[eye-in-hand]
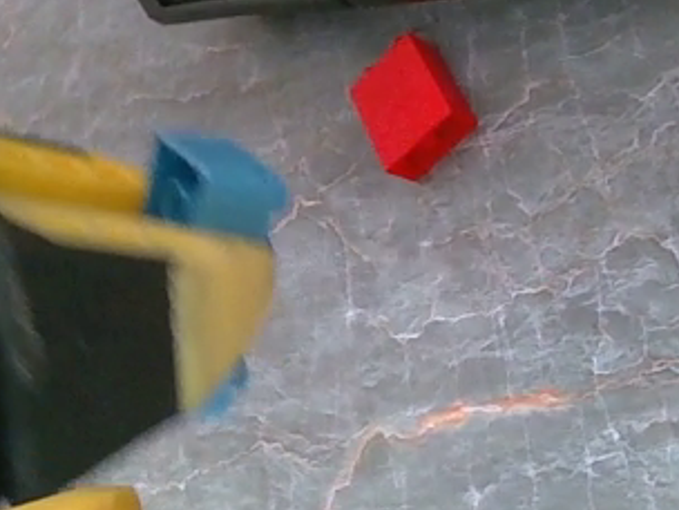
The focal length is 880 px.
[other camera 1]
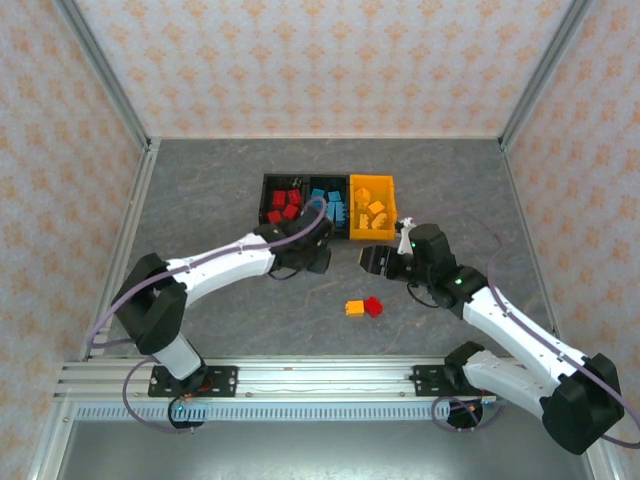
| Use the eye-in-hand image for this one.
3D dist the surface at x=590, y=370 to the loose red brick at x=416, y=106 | 4.0 in. |
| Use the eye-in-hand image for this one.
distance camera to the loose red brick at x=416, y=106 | 11.2 in. |
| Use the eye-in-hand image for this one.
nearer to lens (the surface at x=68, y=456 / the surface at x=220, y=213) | The surface at x=68, y=456. |
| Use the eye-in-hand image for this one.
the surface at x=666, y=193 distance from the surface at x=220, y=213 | 4.8 in. |
